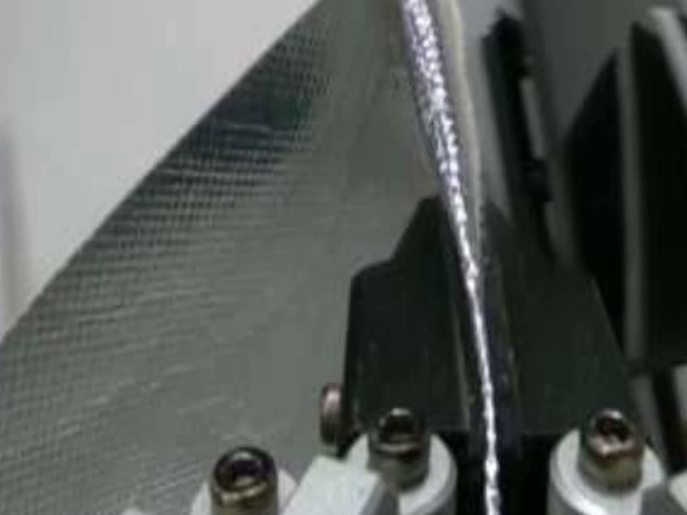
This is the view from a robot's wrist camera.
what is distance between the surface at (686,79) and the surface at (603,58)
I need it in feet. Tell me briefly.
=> Around 0.8ft.
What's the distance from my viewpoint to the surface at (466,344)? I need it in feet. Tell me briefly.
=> 0.4ft, roughly.
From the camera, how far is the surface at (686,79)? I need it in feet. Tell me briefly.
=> About 4.0ft.
